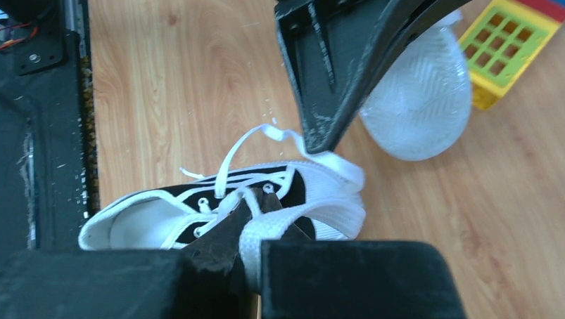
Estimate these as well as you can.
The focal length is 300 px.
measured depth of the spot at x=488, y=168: 29.5 centimetres.
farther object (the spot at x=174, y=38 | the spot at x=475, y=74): The spot at x=174, y=38.
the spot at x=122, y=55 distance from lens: 38.1 centimetres.
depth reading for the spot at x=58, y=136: 35.9 centimetres.
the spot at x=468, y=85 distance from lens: 24.9 centimetres.
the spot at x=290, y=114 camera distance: 33.3 centimetres.
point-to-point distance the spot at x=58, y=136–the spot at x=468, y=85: 44.1 centimetres.
